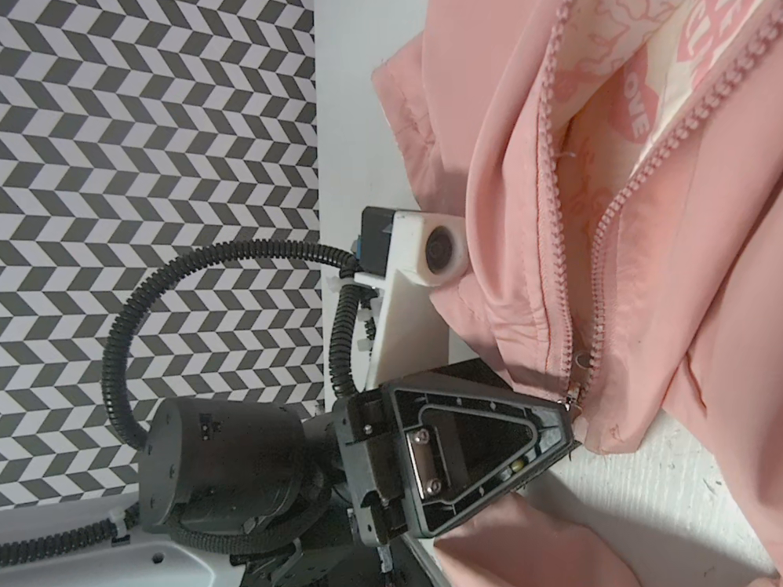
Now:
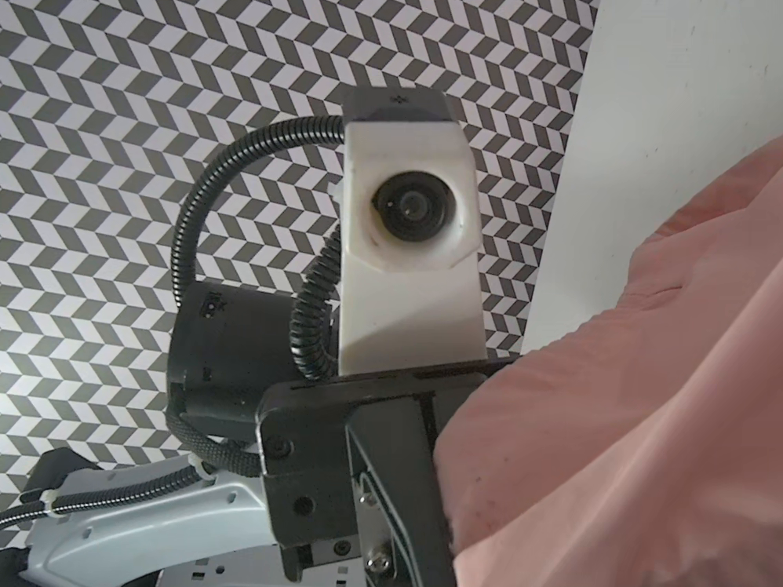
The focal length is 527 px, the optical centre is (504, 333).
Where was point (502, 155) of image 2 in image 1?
[252, 124]
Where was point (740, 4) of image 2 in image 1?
out of view
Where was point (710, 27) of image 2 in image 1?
out of view
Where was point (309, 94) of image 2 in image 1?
out of view
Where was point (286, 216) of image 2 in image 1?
out of view
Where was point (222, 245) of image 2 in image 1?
out of view
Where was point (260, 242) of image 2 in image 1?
out of view
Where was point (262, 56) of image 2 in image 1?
out of view
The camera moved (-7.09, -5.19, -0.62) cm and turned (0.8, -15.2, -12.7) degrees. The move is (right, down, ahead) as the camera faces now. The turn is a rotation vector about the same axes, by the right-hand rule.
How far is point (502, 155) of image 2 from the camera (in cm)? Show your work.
Same point in image 1: (252, 124)
Lens distortion: small, but non-square pixels can throw off triangulation
Estimated depth ≈ 71.2 cm
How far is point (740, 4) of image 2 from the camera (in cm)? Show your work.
Same point in image 1: out of view, so can't triangulate
Estimated depth ≈ 40.5 cm
